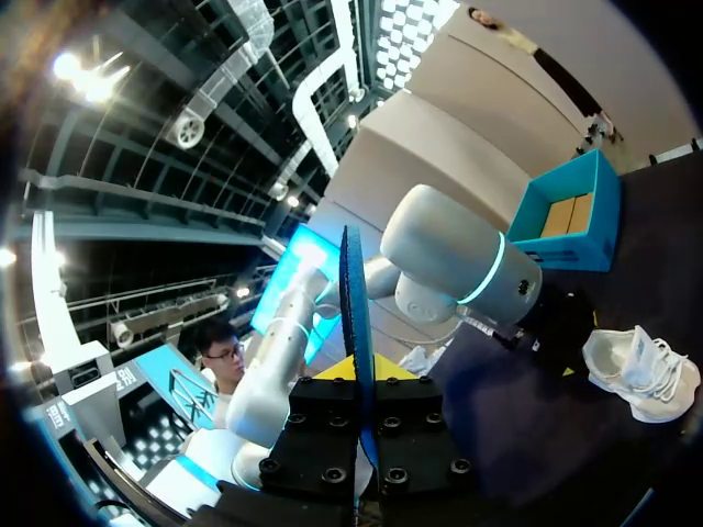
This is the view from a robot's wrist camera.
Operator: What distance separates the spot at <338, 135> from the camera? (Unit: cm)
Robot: Depth: 782.0 centimeters.
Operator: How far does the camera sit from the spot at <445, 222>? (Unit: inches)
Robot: That's 8.2 inches.
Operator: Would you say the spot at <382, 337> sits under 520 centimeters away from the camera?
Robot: Yep
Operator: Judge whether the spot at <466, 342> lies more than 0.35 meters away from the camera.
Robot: Yep
